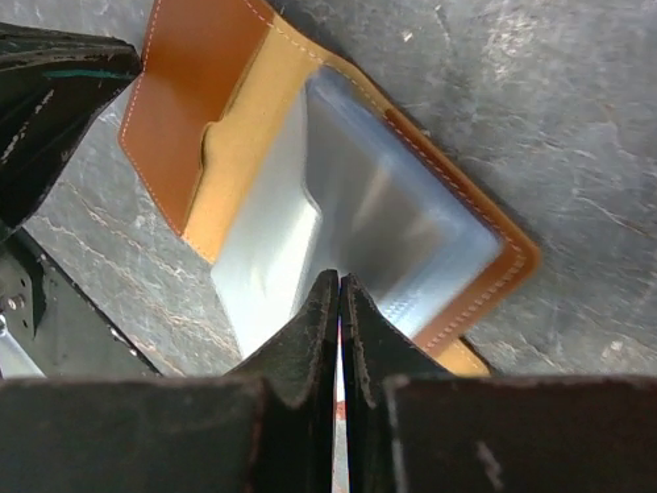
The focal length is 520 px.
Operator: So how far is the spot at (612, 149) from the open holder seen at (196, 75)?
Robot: 13.8 centimeters
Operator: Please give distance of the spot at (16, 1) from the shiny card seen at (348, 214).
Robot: 22.0 centimeters
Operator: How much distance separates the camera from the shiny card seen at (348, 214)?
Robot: 14.5 centimeters
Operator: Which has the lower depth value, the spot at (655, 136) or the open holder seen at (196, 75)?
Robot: the spot at (655, 136)
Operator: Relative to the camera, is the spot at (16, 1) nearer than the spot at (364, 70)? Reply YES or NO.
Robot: NO
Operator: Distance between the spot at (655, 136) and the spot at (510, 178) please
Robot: 3.4 centimeters
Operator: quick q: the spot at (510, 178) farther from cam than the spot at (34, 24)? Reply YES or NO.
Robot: NO
